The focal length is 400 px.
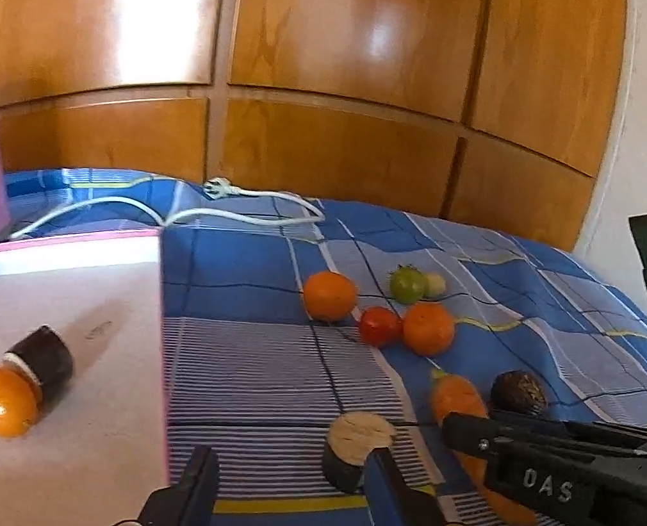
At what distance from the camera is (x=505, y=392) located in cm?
22.6

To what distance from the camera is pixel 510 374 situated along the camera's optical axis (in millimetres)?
237

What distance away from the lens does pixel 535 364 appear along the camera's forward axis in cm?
28.2

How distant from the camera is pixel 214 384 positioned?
20.8 cm

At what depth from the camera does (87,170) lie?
474mm

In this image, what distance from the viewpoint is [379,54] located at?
1.726 feet

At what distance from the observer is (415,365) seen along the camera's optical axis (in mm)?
260

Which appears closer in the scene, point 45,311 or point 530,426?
point 530,426

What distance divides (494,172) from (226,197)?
0.458 metres

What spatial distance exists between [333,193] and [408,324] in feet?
1.203

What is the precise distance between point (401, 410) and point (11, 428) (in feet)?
0.690

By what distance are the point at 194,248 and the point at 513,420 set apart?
0.298 metres

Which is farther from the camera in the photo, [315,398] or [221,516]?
[315,398]

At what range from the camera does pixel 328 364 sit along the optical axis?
0.245 meters

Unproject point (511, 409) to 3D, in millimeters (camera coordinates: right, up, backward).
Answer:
(122, -86, -219)

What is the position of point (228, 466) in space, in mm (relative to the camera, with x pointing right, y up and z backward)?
(-43, -91, -157)

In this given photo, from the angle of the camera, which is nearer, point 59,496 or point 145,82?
point 59,496

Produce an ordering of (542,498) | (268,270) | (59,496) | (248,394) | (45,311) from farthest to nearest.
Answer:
(268,270) → (45,311) → (248,394) → (59,496) → (542,498)

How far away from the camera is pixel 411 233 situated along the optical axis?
519 millimetres

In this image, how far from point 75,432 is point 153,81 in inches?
18.75

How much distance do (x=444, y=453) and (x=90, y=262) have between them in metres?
0.312

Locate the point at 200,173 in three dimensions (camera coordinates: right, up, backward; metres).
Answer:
(-0.172, 0.135, -0.544)

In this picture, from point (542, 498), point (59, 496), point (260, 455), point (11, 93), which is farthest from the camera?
point (11, 93)
